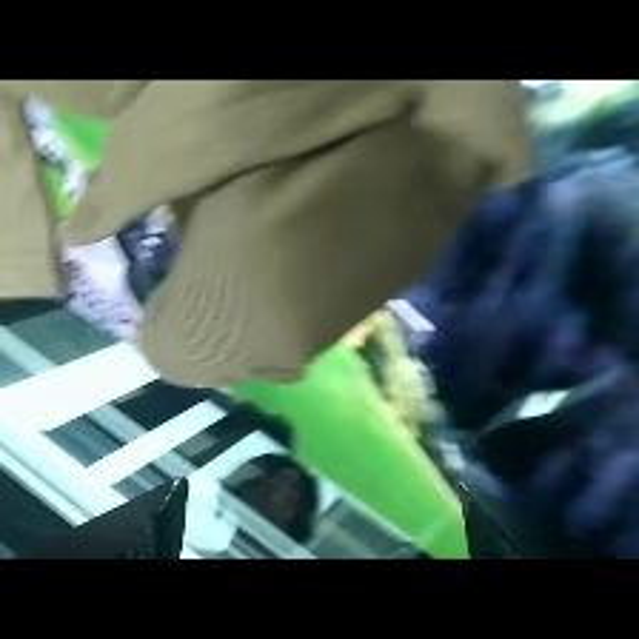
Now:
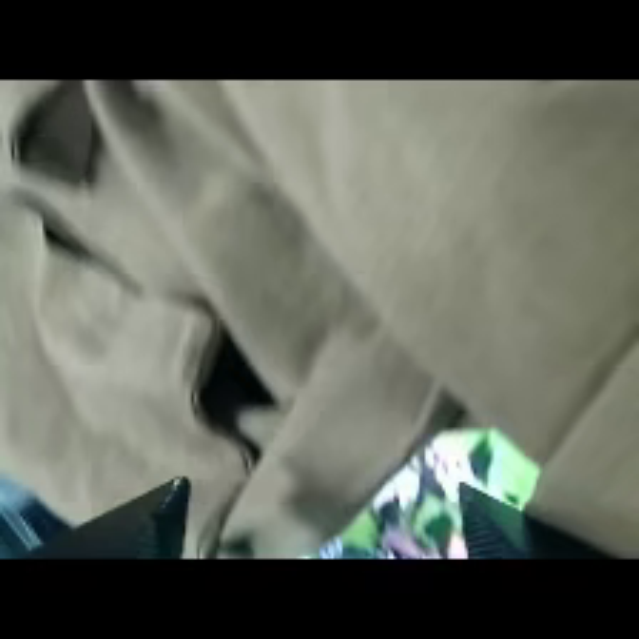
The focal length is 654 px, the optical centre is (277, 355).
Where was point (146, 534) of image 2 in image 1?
on the gripper
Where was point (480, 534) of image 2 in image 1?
on the gripper
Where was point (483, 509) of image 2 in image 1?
on the gripper
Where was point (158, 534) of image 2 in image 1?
on the gripper
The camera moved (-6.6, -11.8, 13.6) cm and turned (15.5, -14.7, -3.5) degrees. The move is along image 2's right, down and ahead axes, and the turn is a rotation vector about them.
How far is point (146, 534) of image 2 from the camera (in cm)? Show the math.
Same point in image 1: it moves with the camera, so can't triangulate
Depth by eye ~ 16.1 cm
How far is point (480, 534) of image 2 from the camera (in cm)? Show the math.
Same point in image 1: it moves with the camera, so can't triangulate
Depth by eye ~ 17.1 cm
